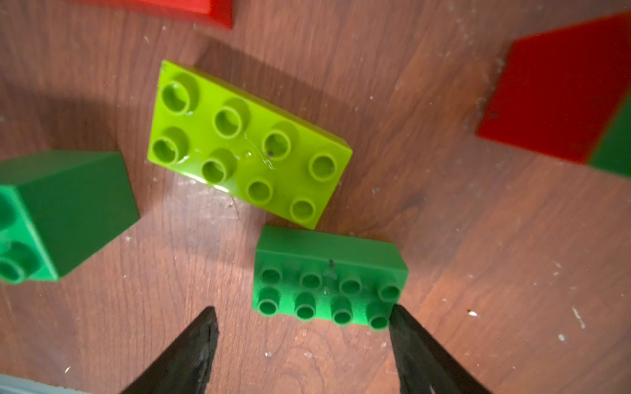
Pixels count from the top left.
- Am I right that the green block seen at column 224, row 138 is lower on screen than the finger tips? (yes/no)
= no
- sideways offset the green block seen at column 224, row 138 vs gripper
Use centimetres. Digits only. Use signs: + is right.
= -2.8
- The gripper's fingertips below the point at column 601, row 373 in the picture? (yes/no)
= no
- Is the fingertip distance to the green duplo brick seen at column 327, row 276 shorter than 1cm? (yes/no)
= no
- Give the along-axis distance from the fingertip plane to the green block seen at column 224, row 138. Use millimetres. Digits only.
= 12
